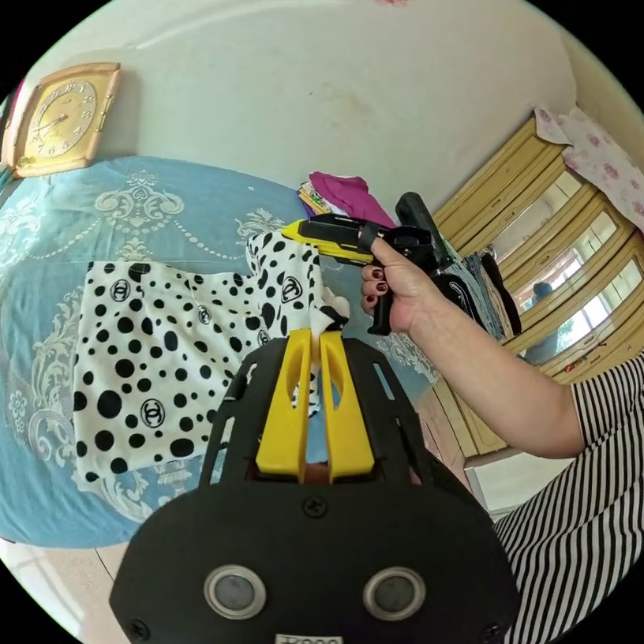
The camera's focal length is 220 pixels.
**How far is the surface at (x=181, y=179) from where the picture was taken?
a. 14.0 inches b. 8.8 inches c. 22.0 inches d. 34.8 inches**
c

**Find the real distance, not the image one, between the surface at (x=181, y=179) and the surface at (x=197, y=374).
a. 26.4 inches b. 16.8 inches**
a

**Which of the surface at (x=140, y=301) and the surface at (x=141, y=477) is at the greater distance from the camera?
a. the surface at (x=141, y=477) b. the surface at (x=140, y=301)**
b

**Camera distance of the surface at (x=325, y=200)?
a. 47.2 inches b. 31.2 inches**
b

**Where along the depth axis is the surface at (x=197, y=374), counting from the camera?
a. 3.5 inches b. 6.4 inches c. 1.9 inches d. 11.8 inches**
d

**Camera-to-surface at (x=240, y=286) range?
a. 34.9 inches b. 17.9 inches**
b

